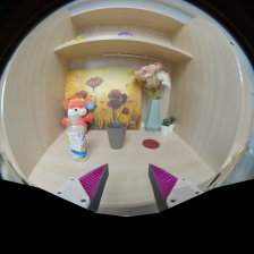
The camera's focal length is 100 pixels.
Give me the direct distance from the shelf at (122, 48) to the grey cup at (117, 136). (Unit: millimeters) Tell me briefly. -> Approximately 483 millimetres.
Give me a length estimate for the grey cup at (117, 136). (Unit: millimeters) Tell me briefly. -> I'd put the grey cup at (117, 136) at 125 millimetres.
